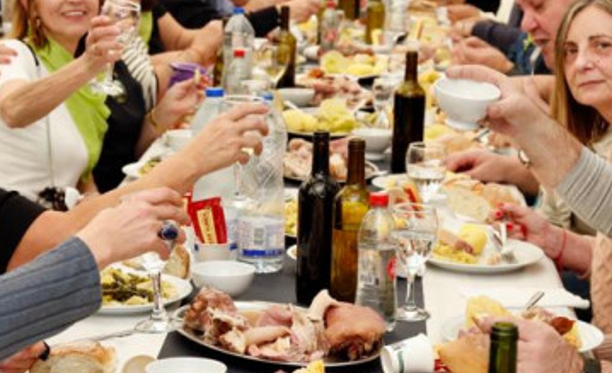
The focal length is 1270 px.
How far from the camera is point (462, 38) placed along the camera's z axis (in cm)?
592

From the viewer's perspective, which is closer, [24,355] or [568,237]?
[24,355]

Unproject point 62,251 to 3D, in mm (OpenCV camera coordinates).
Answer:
(-380, 101, 1965)

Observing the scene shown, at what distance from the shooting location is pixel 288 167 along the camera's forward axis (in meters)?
3.58

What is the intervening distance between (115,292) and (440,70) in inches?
114

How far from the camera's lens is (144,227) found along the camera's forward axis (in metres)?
2.08

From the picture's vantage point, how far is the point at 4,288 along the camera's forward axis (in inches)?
74.9

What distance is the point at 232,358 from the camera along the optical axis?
226 cm

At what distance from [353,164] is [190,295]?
0.45m

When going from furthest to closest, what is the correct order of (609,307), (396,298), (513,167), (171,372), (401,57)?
(401,57), (513,167), (609,307), (396,298), (171,372)

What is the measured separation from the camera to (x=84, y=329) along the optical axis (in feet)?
7.96

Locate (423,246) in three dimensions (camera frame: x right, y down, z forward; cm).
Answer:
(23, 12, 248)

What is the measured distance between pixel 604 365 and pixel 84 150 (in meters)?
2.17

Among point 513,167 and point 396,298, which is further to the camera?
point 513,167

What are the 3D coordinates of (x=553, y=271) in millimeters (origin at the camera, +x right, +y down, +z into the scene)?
(564, 195, 2913)

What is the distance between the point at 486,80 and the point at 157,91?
171 centimetres

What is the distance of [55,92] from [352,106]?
4.69 ft

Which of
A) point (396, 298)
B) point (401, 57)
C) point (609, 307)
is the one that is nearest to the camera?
point (396, 298)

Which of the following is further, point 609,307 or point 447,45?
point 447,45

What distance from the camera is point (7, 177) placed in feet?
12.6

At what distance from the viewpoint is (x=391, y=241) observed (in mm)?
2452

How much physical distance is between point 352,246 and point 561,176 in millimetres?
732

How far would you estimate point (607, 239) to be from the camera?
10.6 feet
